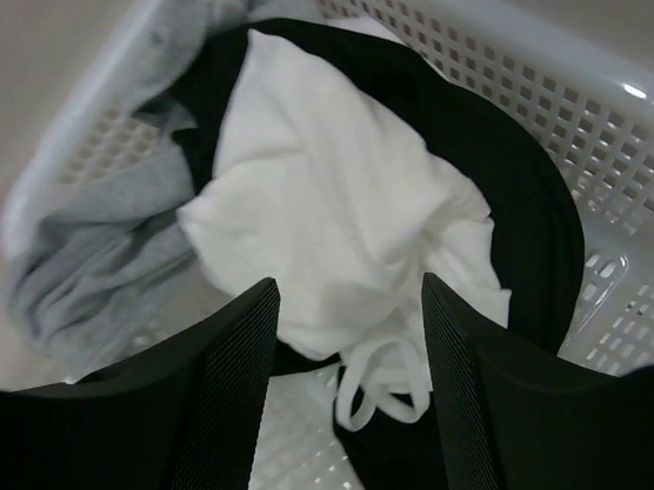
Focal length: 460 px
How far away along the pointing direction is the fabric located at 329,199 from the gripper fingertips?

1.9 inches

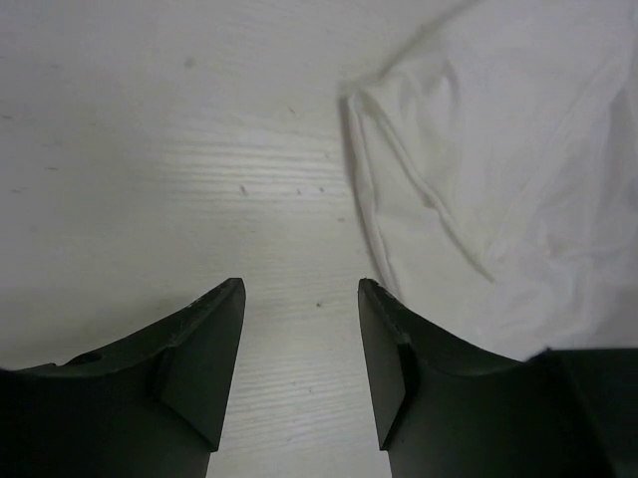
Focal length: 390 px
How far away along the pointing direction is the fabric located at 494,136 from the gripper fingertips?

5.7 inches

